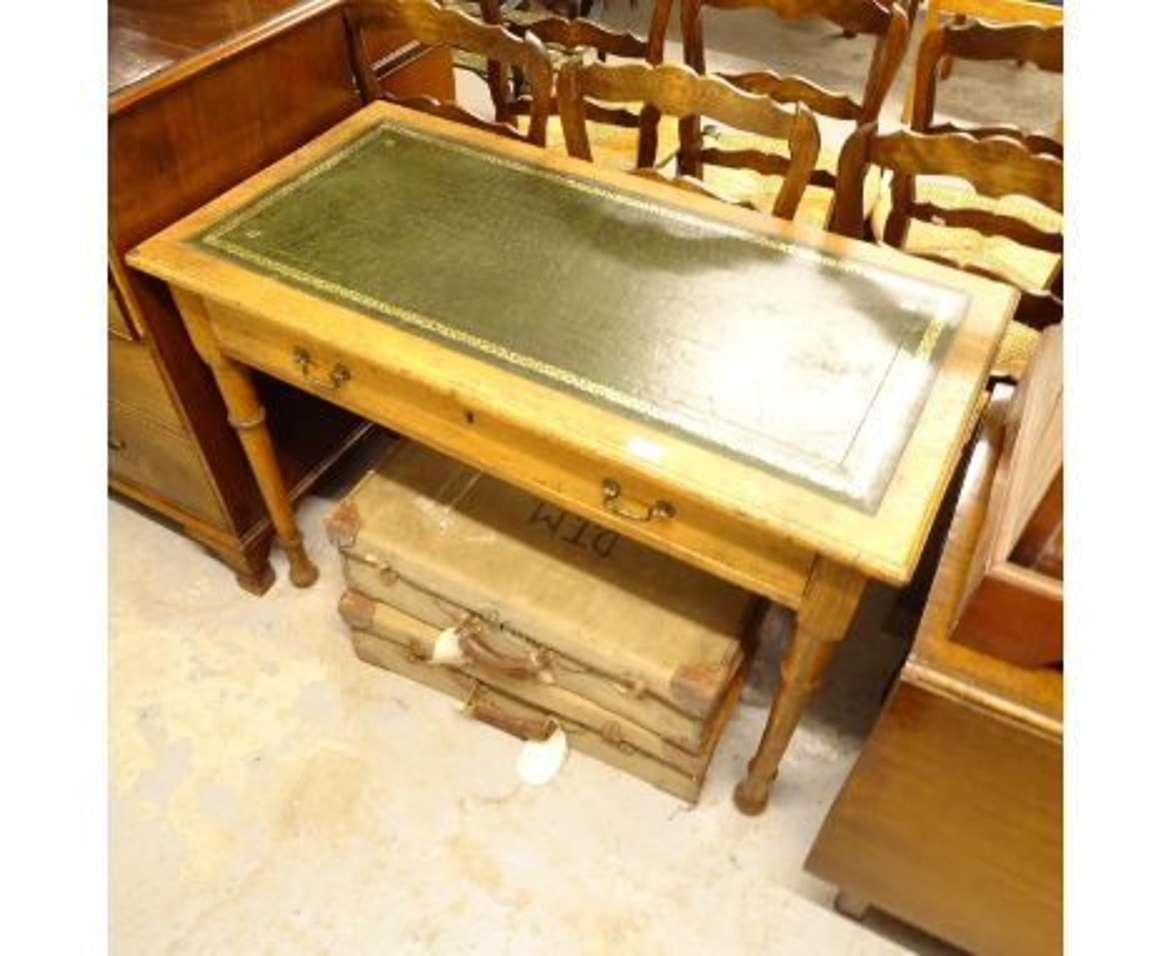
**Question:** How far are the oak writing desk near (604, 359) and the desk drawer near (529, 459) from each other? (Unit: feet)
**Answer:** 0.5

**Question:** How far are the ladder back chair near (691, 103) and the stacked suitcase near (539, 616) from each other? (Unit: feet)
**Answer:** 2.6

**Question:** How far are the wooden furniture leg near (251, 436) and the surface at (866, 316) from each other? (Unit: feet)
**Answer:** 3.1

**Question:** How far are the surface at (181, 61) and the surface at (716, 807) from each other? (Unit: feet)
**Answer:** 4.4

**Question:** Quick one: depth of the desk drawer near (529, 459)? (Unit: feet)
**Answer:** 4.9

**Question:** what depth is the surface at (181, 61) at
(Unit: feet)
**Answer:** 5.4

